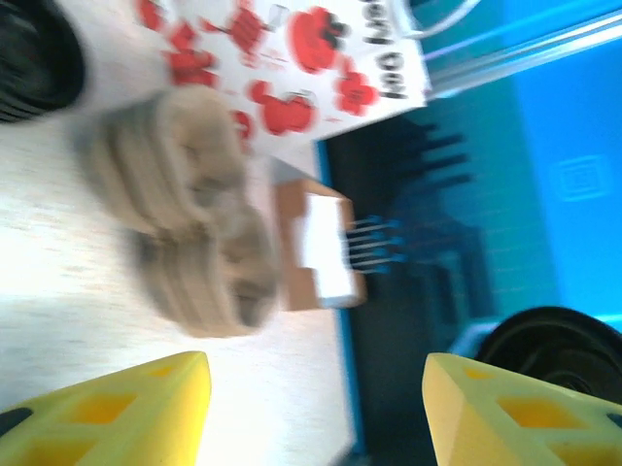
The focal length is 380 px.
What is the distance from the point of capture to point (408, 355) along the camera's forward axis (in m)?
0.76

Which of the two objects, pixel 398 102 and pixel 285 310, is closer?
pixel 398 102

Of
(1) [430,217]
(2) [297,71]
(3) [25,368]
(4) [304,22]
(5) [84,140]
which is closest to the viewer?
(3) [25,368]

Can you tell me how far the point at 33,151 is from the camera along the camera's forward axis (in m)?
0.28

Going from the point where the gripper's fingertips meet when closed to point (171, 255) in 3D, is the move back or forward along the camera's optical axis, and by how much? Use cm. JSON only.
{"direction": "forward", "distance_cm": 21.7}

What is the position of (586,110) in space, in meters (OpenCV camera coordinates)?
(0.499, -0.221, 0.677)

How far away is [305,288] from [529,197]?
46.1 cm

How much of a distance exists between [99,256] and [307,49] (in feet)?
0.87

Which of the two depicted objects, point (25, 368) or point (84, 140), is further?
point (84, 140)

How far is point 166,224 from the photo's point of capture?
29.7 centimetres

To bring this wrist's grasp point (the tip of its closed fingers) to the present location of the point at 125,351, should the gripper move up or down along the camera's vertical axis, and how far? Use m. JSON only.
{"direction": "down", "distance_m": 0.068}

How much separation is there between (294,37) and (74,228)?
25.8 centimetres

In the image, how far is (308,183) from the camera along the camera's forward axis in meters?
0.61

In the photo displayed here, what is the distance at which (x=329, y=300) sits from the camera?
0.64 m

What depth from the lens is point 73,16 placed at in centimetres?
33.5

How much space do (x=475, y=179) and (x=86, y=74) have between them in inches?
26.84

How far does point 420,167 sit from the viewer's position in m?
0.80

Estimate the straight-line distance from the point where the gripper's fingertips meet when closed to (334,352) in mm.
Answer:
656

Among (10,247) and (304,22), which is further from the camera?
(304,22)

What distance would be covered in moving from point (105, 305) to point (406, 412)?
63.3cm

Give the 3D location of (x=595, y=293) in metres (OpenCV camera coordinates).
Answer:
(0.484, 0.104, 0.636)

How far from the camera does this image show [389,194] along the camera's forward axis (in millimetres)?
818

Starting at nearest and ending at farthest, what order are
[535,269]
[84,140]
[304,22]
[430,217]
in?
[84,140] < [304,22] < [535,269] < [430,217]

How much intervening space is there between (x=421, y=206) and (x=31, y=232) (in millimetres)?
674

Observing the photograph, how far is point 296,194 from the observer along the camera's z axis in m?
0.59

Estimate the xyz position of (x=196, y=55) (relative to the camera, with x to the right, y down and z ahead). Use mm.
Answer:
(-120, -185, 394)

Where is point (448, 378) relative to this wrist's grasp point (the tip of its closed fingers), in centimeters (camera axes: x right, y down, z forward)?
(2.6, -0.5, -1.7)
